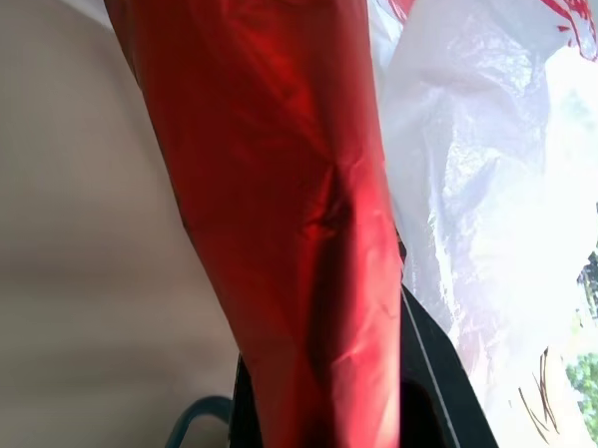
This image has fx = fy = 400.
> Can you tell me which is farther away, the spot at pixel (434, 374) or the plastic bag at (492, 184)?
It would be the plastic bag at (492, 184).
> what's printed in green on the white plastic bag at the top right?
the print there is red, not green
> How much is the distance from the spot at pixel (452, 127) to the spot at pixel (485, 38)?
I'd say 4.5 centimeters.
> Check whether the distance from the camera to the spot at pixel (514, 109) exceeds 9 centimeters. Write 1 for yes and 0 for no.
1
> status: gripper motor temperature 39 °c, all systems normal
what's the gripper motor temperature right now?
the gripper motor is at 39 °c.
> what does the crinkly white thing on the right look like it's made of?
it looks like thin plastic.
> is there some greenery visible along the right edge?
yes, there's some greenery at the right edge.
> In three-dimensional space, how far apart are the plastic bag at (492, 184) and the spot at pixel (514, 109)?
That's roughly 3.8 centimeters.
